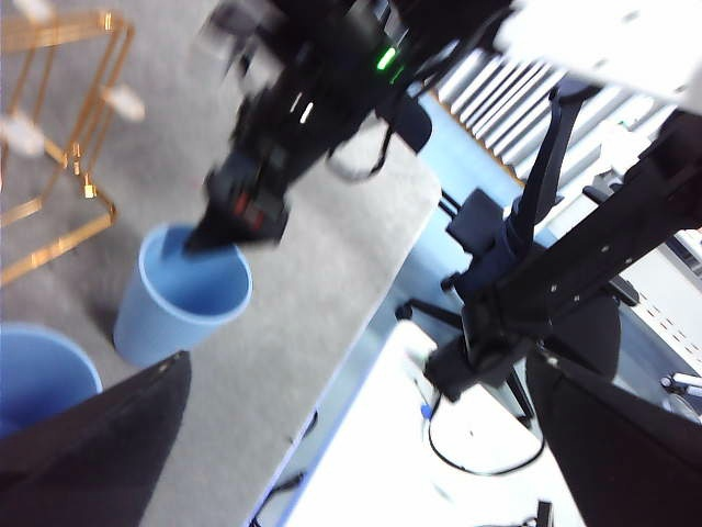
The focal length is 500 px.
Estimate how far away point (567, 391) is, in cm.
11.1
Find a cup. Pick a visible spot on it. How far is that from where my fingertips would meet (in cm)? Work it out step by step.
Where the fingertips would meet: at (358, 364), depth ~ 13.3 cm
Cup: at (180, 298), depth ~ 41.8 cm
Ahead = object depth - fingertip depth = 41.8 - 13.3 = 28.5 cm
Right of the fingertips ~ -14.9 cm
Down from the fingertips ~ 0.2 cm
Distance = sqrt(ahead**2 + right**2 + down**2) = sqrt(28.5**2 + (-14.9)**2 + 0.2**2) = 32.2 cm
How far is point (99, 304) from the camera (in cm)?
41.7
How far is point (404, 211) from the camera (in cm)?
80.1
